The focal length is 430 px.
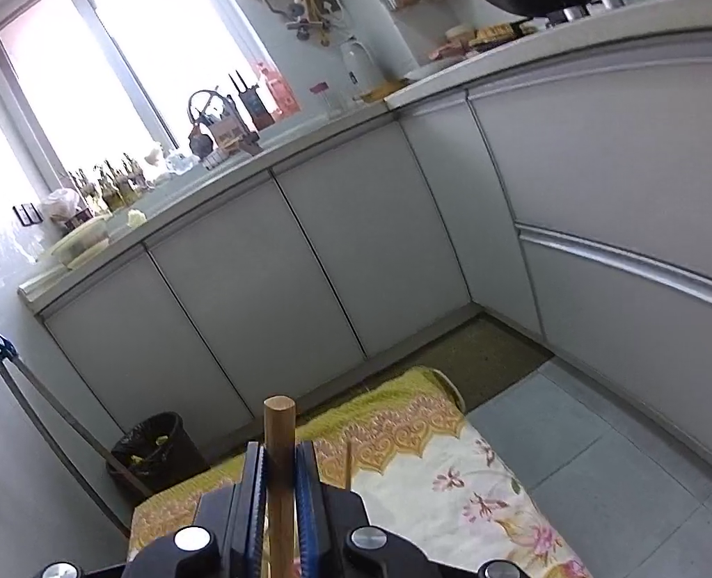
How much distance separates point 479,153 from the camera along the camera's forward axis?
0.92 meters

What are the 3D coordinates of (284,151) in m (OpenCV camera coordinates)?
(-0.184, -0.379, 1.127)

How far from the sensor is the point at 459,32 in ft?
4.41

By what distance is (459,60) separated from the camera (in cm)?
125.2

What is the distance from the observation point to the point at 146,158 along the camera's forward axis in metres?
1.57

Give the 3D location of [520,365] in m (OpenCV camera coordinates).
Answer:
(0.474, 0.200, 1.144)

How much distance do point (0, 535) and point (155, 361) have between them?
28.02 inches

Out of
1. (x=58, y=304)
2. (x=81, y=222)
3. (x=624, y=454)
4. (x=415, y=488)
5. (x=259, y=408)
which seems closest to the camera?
(x=415, y=488)

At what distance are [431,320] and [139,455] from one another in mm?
1005

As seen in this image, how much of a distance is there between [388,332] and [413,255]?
0.835ft

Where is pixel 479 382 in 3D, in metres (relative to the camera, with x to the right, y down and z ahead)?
(0.353, 0.252, 1.158)

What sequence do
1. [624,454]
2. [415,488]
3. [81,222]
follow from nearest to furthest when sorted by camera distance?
[415,488]
[624,454]
[81,222]

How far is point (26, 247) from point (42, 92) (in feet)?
2.89

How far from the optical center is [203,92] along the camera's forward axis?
1.58 meters

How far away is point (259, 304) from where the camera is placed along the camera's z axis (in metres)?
1.21

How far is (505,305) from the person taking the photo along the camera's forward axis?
3.918 feet

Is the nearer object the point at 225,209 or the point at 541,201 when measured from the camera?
the point at 541,201

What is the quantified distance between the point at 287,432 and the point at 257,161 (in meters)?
1.09

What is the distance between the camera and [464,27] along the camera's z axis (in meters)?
1.34

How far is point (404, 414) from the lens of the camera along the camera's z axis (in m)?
0.66

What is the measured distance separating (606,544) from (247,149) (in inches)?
61.84

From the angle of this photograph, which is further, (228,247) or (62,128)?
(62,128)
